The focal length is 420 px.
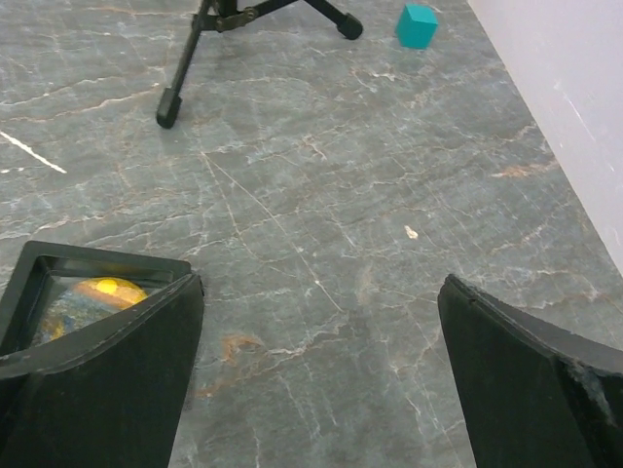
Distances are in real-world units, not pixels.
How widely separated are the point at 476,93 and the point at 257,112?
193 millimetres

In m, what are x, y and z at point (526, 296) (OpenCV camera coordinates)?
(0.130, 0.038, 0.250)

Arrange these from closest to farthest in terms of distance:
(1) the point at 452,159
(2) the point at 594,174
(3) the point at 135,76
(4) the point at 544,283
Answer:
(4) the point at 544,283 < (3) the point at 135,76 < (1) the point at 452,159 < (2) the point at 594,174

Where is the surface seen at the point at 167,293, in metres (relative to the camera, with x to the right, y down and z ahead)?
(-0.041, 0.017, 0.122)

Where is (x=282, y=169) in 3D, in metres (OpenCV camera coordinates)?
(-0.018, -0.040, 0.264)

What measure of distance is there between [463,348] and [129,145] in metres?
0.215

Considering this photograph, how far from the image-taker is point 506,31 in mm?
417

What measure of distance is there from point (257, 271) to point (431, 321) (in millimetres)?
99

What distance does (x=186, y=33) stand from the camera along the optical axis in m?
0.314

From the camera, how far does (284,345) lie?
205 mm

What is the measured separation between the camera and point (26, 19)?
0.941 ft

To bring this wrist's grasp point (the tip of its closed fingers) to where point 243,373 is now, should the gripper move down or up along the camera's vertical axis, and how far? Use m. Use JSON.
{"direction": "down", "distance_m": 0.047}

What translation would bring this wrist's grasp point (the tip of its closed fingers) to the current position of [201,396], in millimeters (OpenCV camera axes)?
(-51, 54, 36)

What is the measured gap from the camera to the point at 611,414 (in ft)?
0.193

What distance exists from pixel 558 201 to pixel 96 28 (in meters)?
0.352

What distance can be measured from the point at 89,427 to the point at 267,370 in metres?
0.124

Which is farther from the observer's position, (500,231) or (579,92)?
(579,92)

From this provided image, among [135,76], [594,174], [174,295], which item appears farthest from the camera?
[594,174]

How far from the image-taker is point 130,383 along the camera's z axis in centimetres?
9.4

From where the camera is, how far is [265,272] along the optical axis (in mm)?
224

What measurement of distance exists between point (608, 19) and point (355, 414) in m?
0.355

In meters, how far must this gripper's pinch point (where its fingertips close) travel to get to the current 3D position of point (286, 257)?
0.084

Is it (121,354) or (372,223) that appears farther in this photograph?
(372,223)

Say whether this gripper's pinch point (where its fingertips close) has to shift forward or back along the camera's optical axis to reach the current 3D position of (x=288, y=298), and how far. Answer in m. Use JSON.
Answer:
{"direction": "forward", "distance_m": 0.069}

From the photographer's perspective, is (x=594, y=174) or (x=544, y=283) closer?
(x=544, y=283)

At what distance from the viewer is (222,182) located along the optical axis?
0.249 m

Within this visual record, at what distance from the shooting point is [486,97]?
35.3 centimetres
